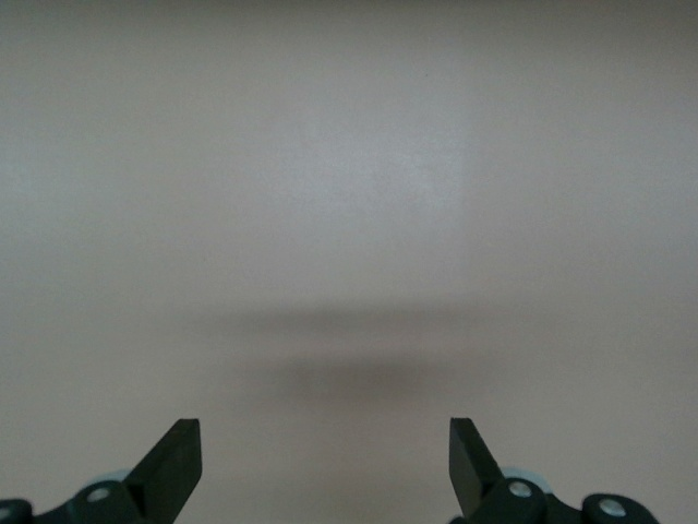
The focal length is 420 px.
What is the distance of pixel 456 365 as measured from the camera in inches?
20.68

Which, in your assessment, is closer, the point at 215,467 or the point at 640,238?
the point at 640,238

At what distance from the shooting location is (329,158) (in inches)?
19.98

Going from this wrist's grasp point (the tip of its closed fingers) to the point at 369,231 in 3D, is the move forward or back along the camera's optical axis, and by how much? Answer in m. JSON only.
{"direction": "forward", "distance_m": 0.350}

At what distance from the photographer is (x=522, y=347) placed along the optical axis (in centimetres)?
52.2

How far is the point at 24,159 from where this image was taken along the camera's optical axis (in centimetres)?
51.6

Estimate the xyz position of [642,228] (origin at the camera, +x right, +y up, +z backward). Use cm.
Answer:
(35.1, 4.6, -50.6)

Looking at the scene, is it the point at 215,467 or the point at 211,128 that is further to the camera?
the point at 215,467

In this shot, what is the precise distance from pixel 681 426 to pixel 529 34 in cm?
51.5

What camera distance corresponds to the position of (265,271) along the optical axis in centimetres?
52.1

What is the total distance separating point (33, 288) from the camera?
1.739ft

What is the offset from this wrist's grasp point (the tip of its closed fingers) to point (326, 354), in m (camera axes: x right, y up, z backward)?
(-0.022, -0.047, -0.364)

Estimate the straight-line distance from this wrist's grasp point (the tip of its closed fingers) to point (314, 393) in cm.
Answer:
38.3

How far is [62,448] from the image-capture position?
1.796 feet

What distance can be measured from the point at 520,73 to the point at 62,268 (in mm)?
608

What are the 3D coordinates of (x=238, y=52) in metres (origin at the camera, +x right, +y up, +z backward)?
(-0.136, 0.254, -0.499)

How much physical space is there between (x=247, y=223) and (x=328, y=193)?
0.349 feet

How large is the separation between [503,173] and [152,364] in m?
0.50

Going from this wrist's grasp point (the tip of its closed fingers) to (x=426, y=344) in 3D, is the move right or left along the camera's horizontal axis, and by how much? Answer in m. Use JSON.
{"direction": "right", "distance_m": 0.103}

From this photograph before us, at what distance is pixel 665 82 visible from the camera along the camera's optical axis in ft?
1.61

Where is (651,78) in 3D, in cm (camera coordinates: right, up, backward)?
(35.0, 22.1, -49.1)

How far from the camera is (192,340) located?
531 millimetres

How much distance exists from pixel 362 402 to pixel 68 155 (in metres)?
0.47

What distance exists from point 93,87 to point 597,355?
69.8 centimetres

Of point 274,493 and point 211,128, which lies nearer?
point 211,128
